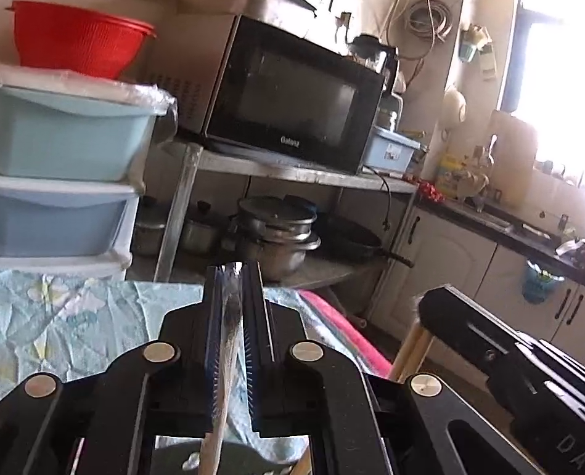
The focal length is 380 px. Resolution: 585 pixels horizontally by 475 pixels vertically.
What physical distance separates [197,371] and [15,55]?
88.6 centimetres

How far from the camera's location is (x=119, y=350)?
1.362ft

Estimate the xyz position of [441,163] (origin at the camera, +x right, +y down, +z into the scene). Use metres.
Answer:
(0.809, -0.368, 1.903)

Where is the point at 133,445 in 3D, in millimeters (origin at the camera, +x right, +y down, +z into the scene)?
(-25, 36, 53)

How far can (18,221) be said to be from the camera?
20.00 inches

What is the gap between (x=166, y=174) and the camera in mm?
1076

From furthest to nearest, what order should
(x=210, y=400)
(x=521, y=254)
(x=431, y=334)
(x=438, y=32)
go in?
1. (x=438, y=32)
2. (x=521, y=254)
3. (x=431, y=334)
4. (x=210, y=400)

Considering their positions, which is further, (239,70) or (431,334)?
(239,70)

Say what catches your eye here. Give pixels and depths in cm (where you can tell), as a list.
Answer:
- clear wrapper (212, 451)
- metal rack (258, 165): 77.9 cm
- kitchen counter (535, 247): 128.1 cm

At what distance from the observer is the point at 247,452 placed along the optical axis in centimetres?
19.7

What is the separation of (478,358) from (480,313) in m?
0.018

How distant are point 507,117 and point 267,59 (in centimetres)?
162.6

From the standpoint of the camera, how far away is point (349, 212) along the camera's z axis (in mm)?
1753

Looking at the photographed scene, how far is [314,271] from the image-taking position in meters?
1.272

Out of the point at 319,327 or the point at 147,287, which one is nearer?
the point at 147,287

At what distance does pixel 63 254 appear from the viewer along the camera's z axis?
0.603 m

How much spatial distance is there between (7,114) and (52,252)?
26.9cm

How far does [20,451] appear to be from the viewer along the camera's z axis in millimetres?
44
